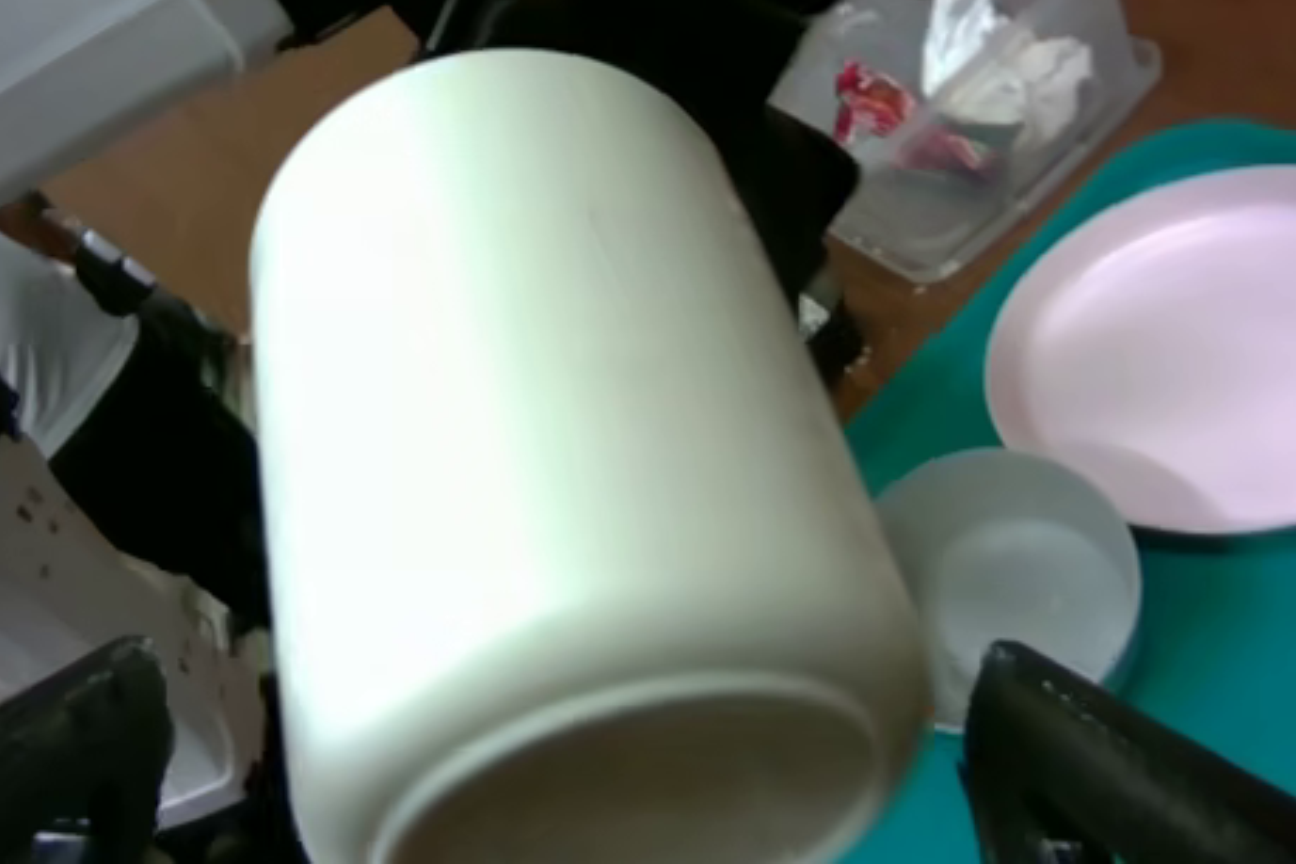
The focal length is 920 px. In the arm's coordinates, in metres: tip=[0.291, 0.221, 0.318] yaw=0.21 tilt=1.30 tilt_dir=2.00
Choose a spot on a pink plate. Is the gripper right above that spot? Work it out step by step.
Pink plate: at (1224, 345)
Spot straight below the gripper: (563, 688)
Offset right in the image ≈ 0.118 m
Offset up in the image ≈ 0.248 m
Image right, in the arm's axes = (cos(yaw), sin(yaw)) = (cos(0.21), sin(0.21)) = (0.978, 0.208)
Image up, in the arm's axes = (-sin(yaw), cos(yaw)) = (-0.208, 0.978)
Move = offset right × image right + offset up × image up = 0.118 × (0.978, 0.208) + 0.248 × (-0.208, 0.978) = (0.064, 0.267) m
Target = tip + move = (0.291, 0.221) + (0.064, 0.267) = (0.355, 0.488) m
Distance to move = √(0.064² + 0.267²) = 0.275 m
Lined up (within 0.02 m)? 0.275 ≥ 0.02, so no
